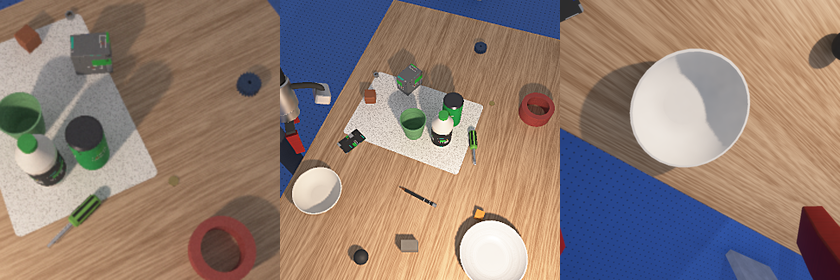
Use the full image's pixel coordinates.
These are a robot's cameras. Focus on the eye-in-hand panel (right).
**Can you tell me the distance from the gripper's fingers to the bowl? Use inches.**
10.3 in

